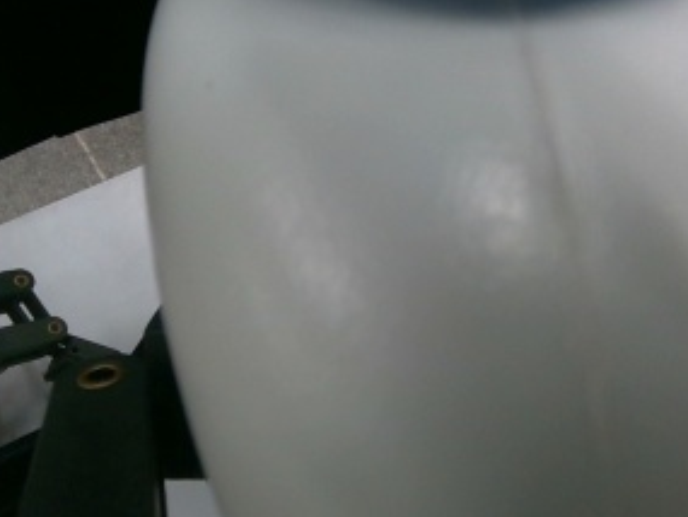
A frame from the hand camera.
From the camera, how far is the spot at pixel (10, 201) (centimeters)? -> 128.1 centimeters.
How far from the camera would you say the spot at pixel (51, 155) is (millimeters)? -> 1379 millimeters.
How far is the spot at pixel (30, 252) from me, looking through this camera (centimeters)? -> 28.1 centimeters.
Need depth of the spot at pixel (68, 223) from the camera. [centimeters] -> 29.4 centimeters.
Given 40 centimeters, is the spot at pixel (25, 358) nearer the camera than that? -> Yes.
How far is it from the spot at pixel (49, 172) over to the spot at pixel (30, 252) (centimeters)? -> 123.1 centimeters.
